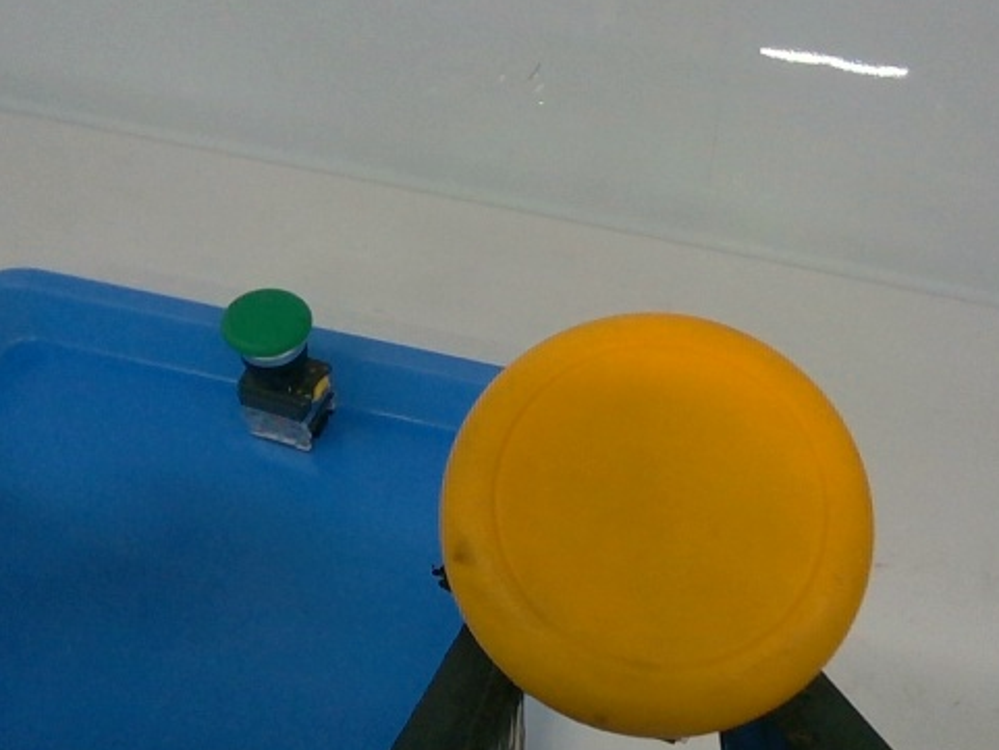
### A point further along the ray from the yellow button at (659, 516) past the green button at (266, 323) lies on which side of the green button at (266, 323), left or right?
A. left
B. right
A

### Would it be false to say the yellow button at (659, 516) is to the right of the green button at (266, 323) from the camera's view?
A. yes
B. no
B

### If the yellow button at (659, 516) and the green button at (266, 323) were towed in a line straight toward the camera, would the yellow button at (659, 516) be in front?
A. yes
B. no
A

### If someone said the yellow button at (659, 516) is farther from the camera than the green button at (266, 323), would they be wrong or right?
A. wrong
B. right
A

